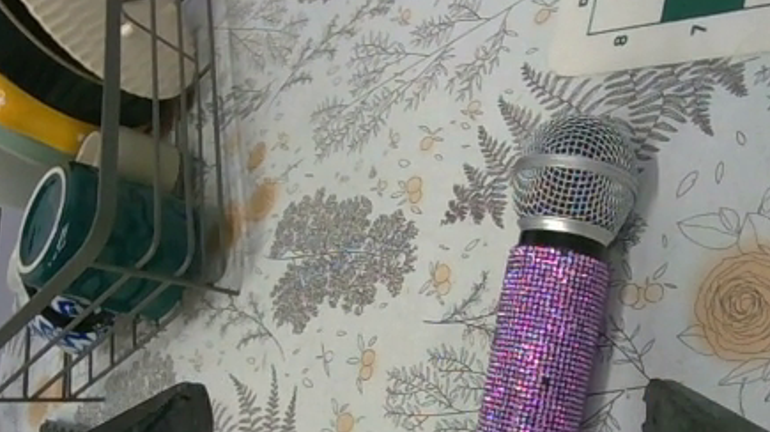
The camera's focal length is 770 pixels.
The distance from the fingertips to the dish rack located at (7, 335) is 15 in.
